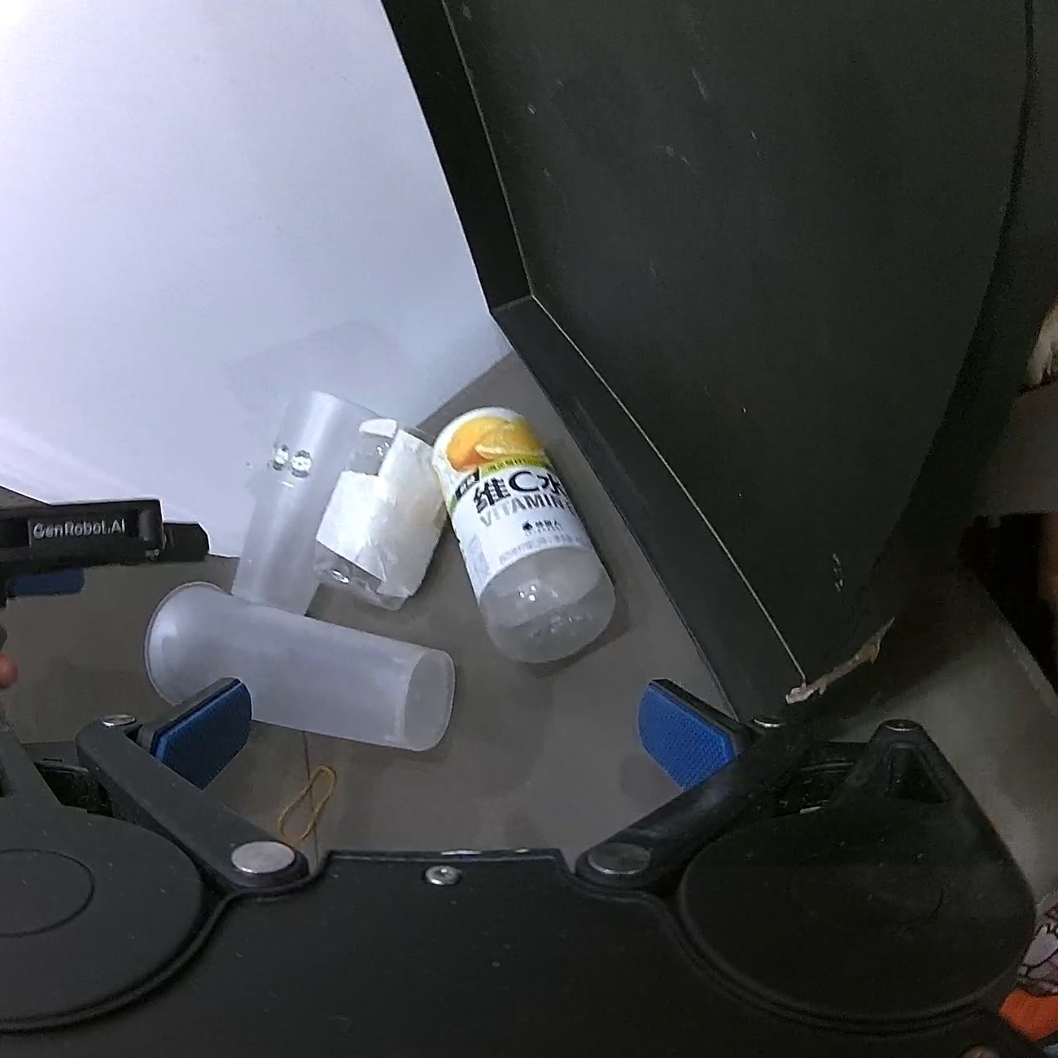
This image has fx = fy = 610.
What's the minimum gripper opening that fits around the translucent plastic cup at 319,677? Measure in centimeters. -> roughly 5.9 cm
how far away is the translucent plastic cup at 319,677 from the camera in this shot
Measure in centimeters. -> roughly 29.5 cm
